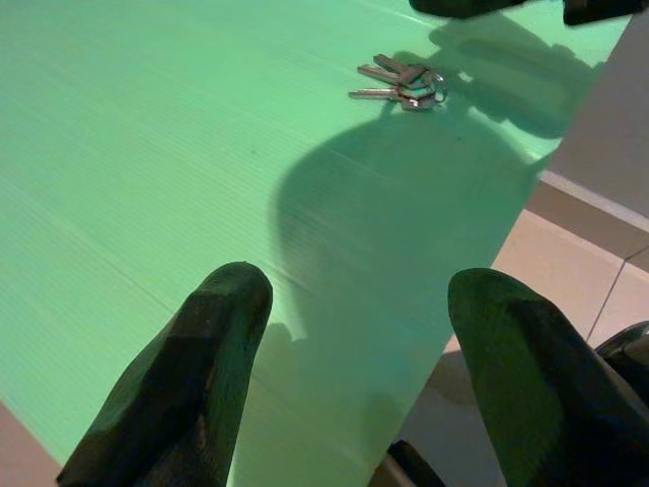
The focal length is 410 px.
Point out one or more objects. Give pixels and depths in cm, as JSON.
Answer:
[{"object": "keys", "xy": [403, 83], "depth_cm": 24.8}]

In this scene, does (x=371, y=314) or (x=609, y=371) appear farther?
(x=371, y=314)

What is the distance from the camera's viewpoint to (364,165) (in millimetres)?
233

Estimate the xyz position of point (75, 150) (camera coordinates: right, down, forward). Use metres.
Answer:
(-0.157, -0.058, 0.256)

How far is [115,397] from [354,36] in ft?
0.91

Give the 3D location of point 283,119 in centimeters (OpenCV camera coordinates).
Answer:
(-2.7, -7.6, 25.2)

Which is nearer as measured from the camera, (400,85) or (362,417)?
(362,417)

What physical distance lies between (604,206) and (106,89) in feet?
2.48

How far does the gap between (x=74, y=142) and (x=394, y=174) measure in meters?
0.20

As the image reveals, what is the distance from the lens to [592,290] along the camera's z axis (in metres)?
0.77

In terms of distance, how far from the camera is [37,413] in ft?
0.61

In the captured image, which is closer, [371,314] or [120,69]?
[371,314]

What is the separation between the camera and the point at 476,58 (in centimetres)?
26.1

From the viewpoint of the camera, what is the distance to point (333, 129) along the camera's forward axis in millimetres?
246

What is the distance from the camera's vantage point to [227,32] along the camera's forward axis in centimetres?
29.4

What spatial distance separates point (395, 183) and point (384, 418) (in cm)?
12.0

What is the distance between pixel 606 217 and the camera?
71.6 centimetres

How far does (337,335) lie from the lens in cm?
19.0
